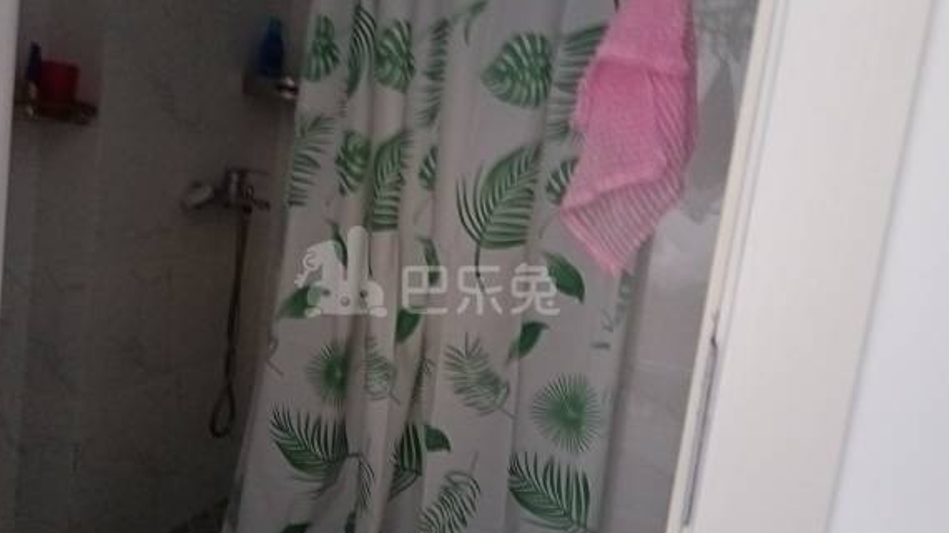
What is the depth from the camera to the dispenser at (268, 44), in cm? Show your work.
Edge pixels: (273, 16), (270, 79)
Real size across the line of sight ≈ 17.2 cm
Apparent size = √((273 − 270)² + (79 − 16)²) = 63 px
Focal length ≈ 920 px
Distance from the camera = focal length × real size / apparent size = 920 × 17.2 / 63 = 251.2 cm
